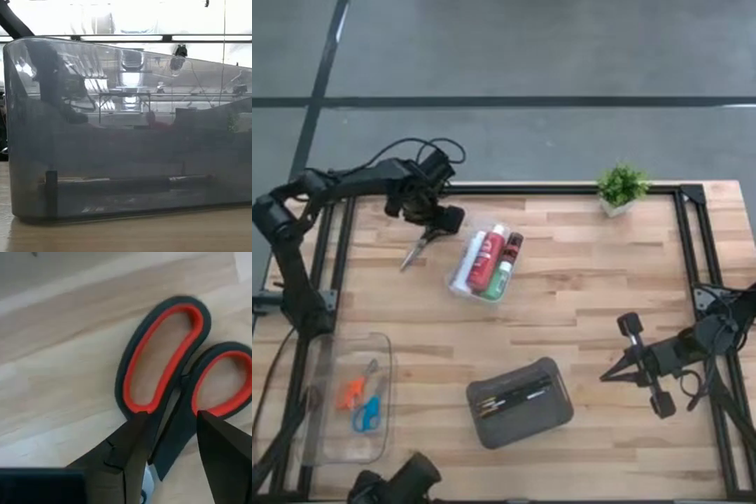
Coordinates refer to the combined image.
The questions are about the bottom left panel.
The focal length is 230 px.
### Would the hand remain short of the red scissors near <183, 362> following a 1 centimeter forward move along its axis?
yes

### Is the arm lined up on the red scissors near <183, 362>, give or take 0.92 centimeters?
no

